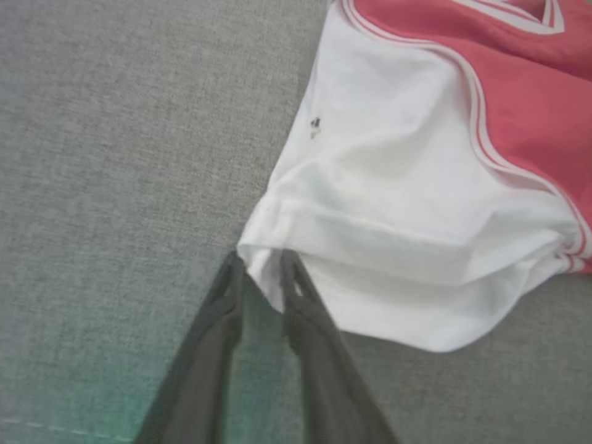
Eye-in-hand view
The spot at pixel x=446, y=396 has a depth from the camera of eleven centimetres.
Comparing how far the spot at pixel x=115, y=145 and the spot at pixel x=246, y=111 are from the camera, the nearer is the spot at pixel x=115, y=145.
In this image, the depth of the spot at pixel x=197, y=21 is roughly thirteen centimetres.
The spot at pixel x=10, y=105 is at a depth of nine centimetres.
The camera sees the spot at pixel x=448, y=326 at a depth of eleven centimetres.
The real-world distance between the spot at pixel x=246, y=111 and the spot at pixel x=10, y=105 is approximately eight centimetres.
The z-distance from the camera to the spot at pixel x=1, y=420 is seven centimetres.
